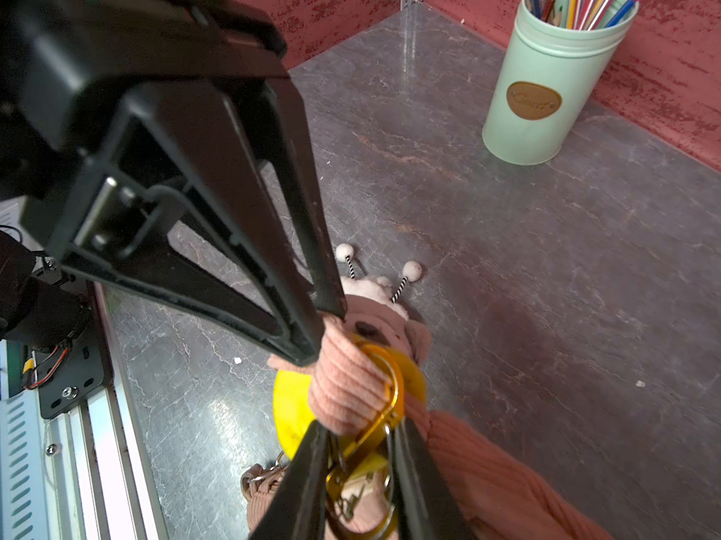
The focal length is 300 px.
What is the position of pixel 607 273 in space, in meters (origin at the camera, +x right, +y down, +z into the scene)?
(0.272, 0.004, 0.335)

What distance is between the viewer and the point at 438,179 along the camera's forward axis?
413 millimetres

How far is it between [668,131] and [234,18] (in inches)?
22.71

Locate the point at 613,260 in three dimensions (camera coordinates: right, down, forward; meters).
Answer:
(0.282, -0.010, 0.341)

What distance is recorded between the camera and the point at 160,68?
5.9cm

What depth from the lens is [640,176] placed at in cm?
38.3

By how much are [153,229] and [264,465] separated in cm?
27.5

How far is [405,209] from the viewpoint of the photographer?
397mm

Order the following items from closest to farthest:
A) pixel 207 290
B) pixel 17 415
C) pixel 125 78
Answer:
pixel 125 78, pixel 207 290, pixel 17 415

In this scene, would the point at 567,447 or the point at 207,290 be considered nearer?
the point at 207,290

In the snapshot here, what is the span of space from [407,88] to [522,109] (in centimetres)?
21.3

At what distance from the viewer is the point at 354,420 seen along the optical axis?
0.085 m

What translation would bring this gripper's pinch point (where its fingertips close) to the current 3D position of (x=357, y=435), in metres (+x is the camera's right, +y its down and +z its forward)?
(-0.001, -0.006, -0.011)

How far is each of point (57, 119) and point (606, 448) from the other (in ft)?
1.264

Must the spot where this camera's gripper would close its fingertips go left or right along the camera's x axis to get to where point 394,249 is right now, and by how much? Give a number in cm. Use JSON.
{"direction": "right", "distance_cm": 4.2}

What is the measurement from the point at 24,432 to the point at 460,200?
54.9 cm

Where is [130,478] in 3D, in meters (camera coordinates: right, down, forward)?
(-0.223, 0.188, 0.294)

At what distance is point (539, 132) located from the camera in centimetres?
36.4

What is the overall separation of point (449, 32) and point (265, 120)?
0.624 metres

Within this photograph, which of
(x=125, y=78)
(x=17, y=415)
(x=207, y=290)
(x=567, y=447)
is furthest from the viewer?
(x=17, y=415)

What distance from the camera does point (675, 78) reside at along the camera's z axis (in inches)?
15.09

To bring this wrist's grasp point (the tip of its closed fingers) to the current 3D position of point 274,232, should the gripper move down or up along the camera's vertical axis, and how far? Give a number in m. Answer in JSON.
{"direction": "up", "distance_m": 0.058}

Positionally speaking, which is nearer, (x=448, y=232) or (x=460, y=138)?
(x=448, y=232)

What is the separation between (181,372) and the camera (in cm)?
33.4

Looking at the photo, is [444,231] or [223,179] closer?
[223,179]

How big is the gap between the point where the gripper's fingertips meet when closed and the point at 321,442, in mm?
23

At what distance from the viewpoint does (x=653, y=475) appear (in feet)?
0.848
